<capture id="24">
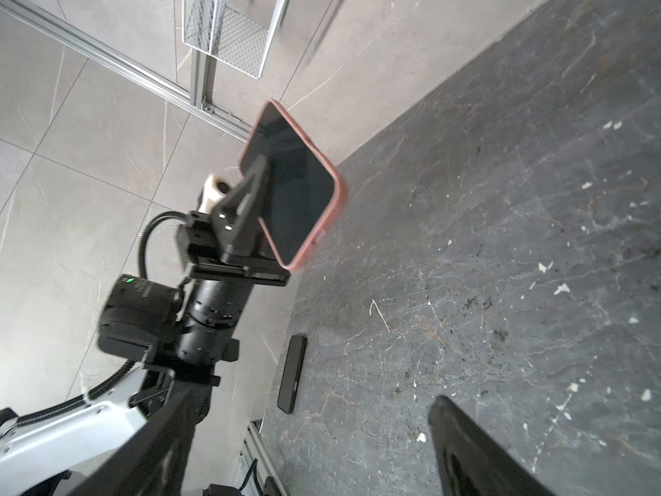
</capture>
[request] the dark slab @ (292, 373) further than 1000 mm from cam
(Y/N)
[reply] N
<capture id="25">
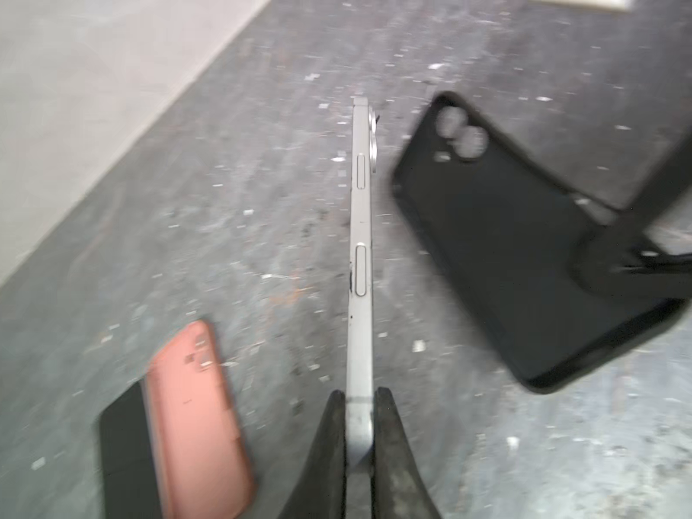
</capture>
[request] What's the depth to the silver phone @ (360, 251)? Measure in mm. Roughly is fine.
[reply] 87 mm
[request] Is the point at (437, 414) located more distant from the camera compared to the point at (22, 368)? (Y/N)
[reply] N
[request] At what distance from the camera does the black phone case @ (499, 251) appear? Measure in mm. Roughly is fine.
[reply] 156 mm
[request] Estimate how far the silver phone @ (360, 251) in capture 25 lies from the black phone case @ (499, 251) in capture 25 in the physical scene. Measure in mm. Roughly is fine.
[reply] 106 mm
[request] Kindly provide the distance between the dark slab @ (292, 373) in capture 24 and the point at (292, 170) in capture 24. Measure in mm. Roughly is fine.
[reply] 510 mm
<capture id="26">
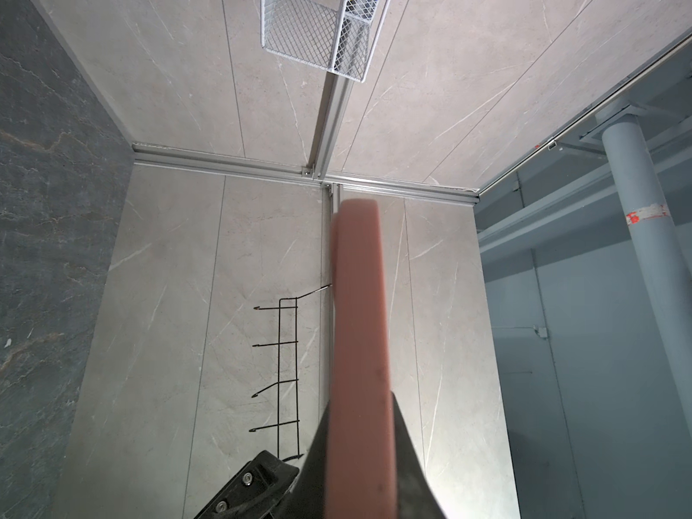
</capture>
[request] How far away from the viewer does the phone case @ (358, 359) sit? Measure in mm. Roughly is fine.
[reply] 60 mm
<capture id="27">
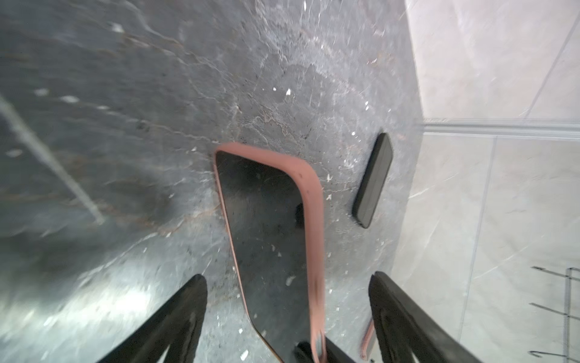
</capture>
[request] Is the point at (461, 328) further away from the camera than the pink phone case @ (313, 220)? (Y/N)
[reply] Y
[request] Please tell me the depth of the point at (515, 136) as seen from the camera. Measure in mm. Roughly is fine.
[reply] 583 mm
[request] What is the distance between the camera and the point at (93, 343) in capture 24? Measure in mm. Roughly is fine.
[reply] 605 mm
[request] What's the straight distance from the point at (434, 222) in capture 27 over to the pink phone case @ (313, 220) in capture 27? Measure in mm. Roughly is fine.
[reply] 723 mm
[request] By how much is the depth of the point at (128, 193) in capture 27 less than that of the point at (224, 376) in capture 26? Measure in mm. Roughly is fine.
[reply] 556 mm
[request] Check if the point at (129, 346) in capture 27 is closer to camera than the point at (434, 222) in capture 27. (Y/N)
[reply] Y
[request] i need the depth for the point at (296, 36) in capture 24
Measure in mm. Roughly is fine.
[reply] 530 mm
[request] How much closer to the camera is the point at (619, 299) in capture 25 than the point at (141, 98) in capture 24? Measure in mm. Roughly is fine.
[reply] 589 mm
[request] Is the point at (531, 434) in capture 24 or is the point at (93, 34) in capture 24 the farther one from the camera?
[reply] The point at (93, 34) in capture 24
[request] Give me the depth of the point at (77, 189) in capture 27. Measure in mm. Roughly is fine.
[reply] 87 mm
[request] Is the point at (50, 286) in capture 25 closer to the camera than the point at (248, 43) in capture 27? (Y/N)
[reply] N
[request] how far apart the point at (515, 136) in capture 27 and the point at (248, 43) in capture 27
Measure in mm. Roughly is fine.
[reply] 812 mm
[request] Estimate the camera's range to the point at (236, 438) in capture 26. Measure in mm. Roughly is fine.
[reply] 632 mm
